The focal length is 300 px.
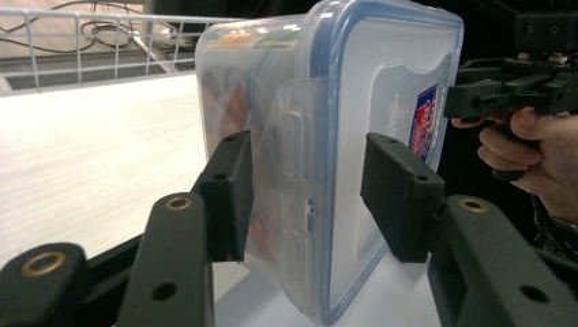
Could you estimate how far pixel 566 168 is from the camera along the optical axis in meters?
0.251

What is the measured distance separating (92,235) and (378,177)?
337 mm

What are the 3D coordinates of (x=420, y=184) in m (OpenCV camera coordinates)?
(0.036, 0.006, 0.082)

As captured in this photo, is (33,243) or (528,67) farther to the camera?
(33,243)

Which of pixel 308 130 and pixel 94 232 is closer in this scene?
pixel 308 130

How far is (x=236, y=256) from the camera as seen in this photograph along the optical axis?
0.090 meters

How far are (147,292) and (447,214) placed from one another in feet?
0.231

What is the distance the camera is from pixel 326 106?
0.335ft

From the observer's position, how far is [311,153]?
11.5cm

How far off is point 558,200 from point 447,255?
30.3 cm

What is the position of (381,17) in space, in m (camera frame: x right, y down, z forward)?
(0.039, -0.062, 0.125)

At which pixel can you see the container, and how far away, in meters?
[341, 102], 0.110 meters

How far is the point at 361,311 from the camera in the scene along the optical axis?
410 millimetres

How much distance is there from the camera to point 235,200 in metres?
0.085

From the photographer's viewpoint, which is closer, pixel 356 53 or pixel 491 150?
pixel 356 53

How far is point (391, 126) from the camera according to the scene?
0.580ft

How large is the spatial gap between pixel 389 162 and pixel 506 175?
0.256 meters

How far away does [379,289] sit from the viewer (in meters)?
0.449
